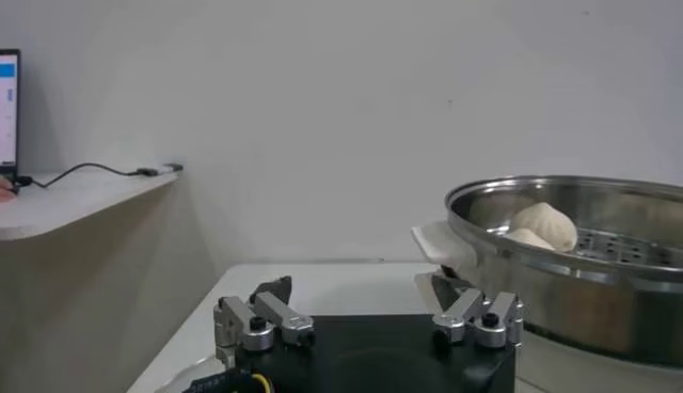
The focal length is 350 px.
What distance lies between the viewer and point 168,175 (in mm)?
673

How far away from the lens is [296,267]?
726 millimetres

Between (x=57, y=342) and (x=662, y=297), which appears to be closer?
(x=662, y=297)

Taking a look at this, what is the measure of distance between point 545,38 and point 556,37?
1.8 centimetres

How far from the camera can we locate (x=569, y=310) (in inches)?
9.94

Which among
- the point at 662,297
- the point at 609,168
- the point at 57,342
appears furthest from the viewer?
the point at 57,342

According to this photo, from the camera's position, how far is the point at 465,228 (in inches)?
12.63

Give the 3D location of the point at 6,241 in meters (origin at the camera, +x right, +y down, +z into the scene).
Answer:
(-0.763, 0.095, 0.784)

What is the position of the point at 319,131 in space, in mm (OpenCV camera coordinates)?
(-49, -131, 680)

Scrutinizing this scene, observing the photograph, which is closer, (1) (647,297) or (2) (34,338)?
(1) (647,297)

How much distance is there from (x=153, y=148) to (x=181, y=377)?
1.519 feet

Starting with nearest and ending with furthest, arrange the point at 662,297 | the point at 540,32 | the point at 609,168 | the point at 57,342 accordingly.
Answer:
the point at 662,297 → the point at 540,32 → the point at 609,168 → the point at 57,342

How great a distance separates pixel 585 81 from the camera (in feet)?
2.038

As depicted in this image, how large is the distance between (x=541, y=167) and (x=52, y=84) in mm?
975

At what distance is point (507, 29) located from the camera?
1.998 ft

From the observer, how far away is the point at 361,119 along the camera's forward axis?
66.8 cm

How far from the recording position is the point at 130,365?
0.852 meters

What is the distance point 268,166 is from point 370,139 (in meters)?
0.211

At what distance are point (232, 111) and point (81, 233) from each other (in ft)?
1.469

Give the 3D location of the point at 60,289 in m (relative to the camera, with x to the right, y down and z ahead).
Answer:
(-0.665, 0.210, 0.810)

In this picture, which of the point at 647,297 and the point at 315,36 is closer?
the point at 647,297

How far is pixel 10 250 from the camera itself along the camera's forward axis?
79.1 centimetres

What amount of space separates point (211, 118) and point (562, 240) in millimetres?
625
